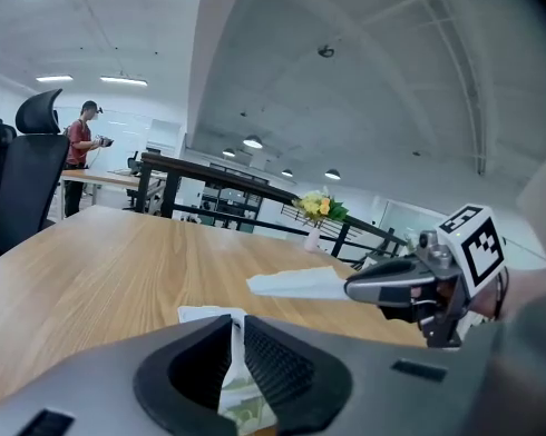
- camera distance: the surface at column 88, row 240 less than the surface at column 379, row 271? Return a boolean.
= false
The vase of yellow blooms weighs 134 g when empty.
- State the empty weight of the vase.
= The vase weighs 134 g when empty.
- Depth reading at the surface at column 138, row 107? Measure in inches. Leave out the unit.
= 130.0
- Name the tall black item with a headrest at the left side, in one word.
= Chair
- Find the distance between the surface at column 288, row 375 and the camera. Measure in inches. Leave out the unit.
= 2.3
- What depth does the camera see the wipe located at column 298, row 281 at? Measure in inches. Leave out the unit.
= 7.9
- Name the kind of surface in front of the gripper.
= A light wooden tabletop
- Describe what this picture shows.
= Two grippers, one at the bottom edge and one at the right with a black-and-white marker on it, hold thin white sheets at a table in a large white room where a person stands in the background.
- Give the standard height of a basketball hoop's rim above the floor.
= A standard basketball rim is 10 feet, or about 3.05 metres, above the floor.
